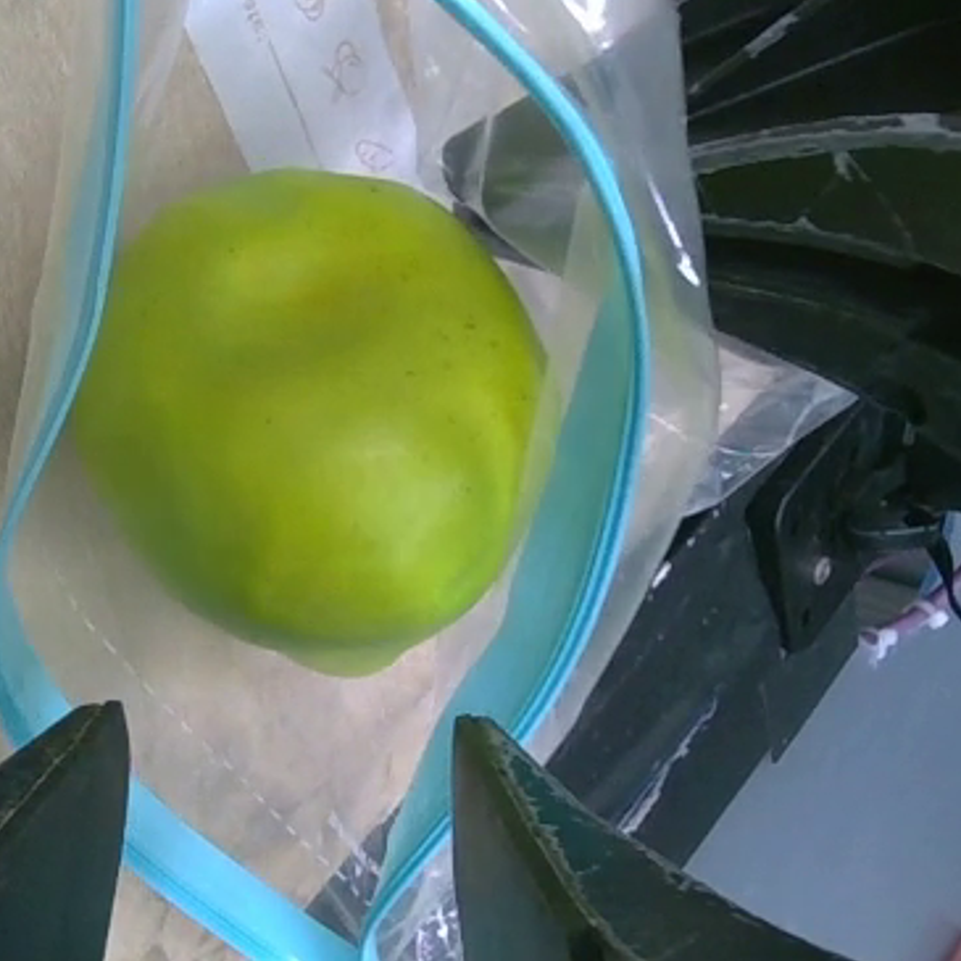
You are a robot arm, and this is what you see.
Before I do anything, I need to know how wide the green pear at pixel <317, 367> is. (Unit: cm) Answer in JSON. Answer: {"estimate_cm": 6.1}
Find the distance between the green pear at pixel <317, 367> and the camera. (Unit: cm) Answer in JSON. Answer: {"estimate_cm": 14.5}
